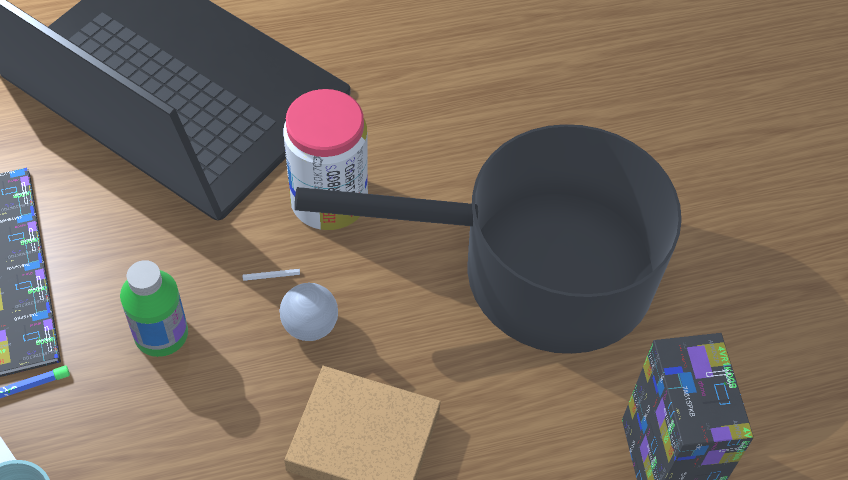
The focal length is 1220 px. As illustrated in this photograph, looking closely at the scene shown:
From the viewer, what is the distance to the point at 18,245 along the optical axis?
1240 mm

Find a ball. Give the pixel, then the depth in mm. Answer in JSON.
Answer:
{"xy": [308, 311], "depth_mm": 1159}

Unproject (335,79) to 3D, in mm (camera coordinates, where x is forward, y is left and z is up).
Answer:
(1373, 100, 181)

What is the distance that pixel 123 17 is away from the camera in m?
1.413

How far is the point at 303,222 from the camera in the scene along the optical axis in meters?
1.272

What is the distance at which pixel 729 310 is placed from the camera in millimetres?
1238

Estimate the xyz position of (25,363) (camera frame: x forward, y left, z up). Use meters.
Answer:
(1.167, 0.381, -0.118)

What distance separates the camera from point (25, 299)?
1206 millimetres

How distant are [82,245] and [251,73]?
27.6 cm

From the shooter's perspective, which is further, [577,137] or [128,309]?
[577,137]

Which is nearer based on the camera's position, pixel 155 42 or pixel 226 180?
pixel 226 180

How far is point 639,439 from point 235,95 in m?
0.585

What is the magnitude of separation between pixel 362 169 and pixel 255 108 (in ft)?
0.635

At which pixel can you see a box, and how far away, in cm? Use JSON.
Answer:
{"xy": [361, 430], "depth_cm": 112.2}

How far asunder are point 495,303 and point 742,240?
0.291 m

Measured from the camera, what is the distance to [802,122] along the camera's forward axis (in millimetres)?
1377

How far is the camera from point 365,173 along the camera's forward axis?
1.235 meters

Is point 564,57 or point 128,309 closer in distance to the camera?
point 128,309

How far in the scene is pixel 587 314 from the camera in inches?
44.72
